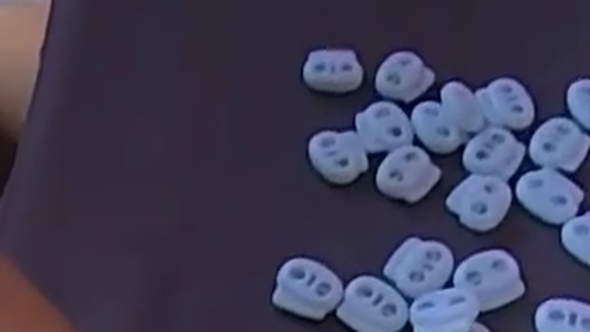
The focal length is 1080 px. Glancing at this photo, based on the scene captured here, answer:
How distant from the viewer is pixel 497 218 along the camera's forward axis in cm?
37.8

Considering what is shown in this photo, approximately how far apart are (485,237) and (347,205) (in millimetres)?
53

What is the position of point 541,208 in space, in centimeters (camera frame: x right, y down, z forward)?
(8.6, 1.5, 37.9)

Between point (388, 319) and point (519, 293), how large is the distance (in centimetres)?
4.5

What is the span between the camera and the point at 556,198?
380 millimetres

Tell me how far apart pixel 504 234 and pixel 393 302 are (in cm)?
5.0

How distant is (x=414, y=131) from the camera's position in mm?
398

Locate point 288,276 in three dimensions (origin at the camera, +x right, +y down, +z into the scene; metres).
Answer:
(-0.002, 0.036, 0.356)

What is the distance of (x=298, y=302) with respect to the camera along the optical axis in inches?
13.84

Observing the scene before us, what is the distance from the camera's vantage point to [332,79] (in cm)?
42.0

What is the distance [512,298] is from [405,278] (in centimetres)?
3.5

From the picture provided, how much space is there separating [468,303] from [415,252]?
0.086ft

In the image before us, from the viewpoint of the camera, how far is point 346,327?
0.35 m

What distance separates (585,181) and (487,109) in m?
0.05

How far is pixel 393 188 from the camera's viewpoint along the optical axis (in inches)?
15.13

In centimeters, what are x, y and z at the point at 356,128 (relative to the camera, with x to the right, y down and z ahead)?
(2.2, -1.4, 39.9)

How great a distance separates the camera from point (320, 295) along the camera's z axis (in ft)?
1.16

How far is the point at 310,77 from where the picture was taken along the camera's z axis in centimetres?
41.8
